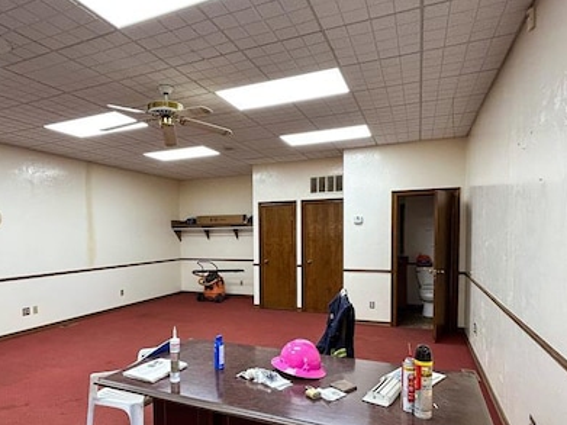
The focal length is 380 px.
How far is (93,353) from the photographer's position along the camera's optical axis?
433 centimetres

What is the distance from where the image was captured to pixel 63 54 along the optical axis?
108 inches

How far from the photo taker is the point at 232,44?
276cm

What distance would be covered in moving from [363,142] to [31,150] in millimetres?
4880

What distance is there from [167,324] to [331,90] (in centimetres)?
433

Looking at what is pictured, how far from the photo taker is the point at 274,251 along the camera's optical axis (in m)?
7.22

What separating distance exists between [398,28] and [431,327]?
14.8 ft

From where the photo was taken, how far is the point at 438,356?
14.2ft

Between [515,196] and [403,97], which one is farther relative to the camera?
[403,97]

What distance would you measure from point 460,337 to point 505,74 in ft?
11.4

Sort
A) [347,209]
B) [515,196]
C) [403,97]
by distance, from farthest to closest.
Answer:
[347,209]
[403,97]
[515,196]

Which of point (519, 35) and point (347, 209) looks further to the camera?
point (347, 209)

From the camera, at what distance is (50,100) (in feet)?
11.8

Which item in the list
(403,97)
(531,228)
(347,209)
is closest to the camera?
(531,228)

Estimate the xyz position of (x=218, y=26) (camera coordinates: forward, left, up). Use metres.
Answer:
(2.53, 0.43, 1.14)

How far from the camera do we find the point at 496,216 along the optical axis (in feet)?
11.1

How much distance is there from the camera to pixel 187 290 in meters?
9.00

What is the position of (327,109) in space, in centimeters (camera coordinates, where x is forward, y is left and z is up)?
(423, -42, 104)

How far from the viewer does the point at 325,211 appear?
271 inches

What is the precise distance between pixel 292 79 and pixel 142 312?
5.24m

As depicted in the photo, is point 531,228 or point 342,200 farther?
point 342,200

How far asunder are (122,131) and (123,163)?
223 centimetres

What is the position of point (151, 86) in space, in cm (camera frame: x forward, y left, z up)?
(339, 116, 107)
